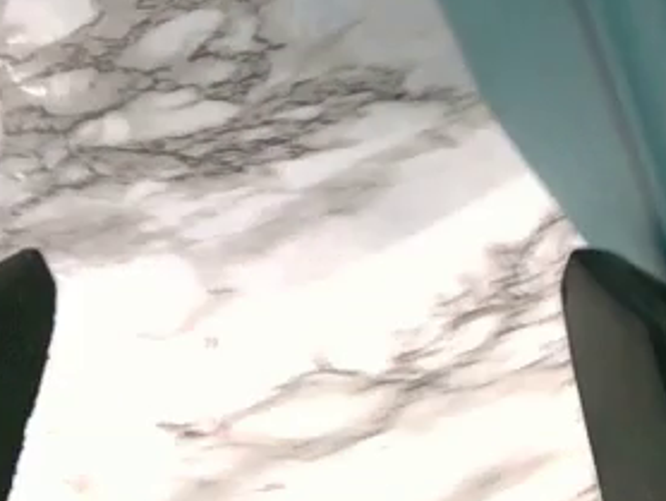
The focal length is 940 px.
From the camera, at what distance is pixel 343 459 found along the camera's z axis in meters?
0.34

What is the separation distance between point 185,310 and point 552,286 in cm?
11.9

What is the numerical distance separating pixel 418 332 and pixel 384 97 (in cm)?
9.0

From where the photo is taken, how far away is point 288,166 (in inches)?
9.99

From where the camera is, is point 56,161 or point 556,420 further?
point 556,420

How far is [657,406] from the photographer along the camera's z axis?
4.25 inches

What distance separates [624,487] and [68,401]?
20.1cm

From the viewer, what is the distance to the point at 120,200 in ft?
0.81

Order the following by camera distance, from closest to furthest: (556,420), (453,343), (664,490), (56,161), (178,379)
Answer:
(664,490), (56,161), (178,379), (453,343), (556,420)

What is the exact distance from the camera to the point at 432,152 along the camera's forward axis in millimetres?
263

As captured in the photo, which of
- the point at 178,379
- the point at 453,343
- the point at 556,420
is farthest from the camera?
the point at 556,420

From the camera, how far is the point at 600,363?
0.434 feet

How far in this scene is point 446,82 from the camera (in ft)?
0.82

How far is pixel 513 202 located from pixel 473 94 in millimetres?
43

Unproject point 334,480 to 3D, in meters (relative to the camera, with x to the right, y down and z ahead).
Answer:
(0.001, 0.080, 0.342)

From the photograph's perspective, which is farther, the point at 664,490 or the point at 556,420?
the point at 556,420

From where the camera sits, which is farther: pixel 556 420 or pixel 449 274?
pixel 556 420

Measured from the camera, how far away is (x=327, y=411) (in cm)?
31.8

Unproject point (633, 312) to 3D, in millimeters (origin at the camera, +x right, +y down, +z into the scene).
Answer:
(37, 8, 116)

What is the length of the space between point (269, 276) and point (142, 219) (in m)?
0.04

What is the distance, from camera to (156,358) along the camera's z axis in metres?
0.28

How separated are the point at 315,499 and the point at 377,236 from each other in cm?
11.7

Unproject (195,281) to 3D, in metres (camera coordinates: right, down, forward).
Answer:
(-0.039, 0.008, 0.270)
